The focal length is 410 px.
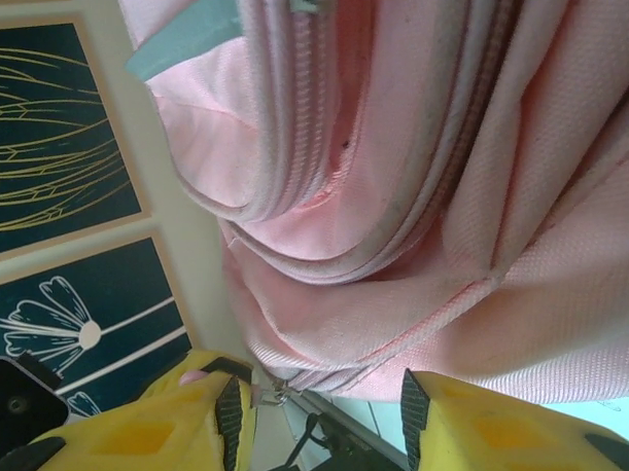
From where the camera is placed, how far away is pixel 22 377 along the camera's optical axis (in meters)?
0.172

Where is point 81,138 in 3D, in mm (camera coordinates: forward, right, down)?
(622, -358, -150)

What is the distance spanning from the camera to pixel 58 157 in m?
0.606

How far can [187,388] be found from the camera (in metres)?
0.080

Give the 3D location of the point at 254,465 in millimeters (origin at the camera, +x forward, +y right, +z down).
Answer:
(715, -107, 412)

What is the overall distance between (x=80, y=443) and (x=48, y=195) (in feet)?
2.143

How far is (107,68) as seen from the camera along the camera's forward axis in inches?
25.25

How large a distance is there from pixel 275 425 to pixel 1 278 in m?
0.496

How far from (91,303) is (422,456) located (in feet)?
2.132

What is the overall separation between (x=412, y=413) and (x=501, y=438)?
2.1 cm

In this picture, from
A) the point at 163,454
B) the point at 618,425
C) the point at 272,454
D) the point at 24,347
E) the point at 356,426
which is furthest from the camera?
the point at 272,454

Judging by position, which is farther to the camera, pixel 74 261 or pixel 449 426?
pixel 74 261

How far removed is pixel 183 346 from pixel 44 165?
34.9cm

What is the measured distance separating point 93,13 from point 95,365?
549mm

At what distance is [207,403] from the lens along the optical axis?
74mm

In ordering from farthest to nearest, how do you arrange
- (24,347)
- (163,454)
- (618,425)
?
(24,347) > (618,425) > (163,454)

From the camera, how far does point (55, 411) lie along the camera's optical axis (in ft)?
0.577

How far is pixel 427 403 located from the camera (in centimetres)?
7.4

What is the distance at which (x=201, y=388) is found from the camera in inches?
3.19

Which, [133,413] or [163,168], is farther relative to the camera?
[163,168]

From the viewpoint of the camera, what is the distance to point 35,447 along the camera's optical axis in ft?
0.199

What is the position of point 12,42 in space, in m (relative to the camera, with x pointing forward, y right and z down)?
(0.590, -0.440, -0.281)

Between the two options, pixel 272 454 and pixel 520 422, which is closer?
pixel 520 422
